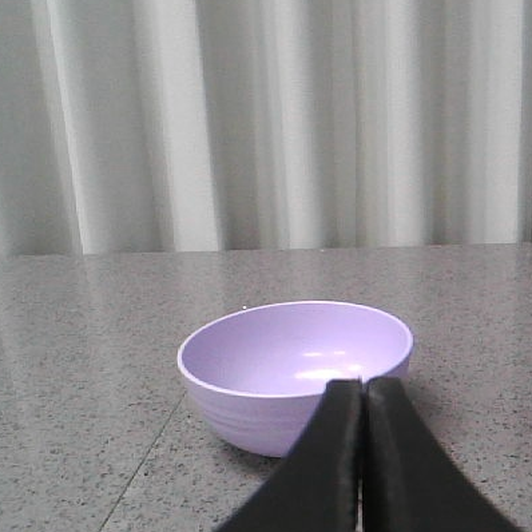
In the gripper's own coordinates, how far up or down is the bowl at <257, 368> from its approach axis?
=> Down by 14.3 centimeters
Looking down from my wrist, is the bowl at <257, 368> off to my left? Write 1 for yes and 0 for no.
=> 1
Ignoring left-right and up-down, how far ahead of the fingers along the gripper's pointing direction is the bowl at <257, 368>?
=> Approx. 26.6 centimeters
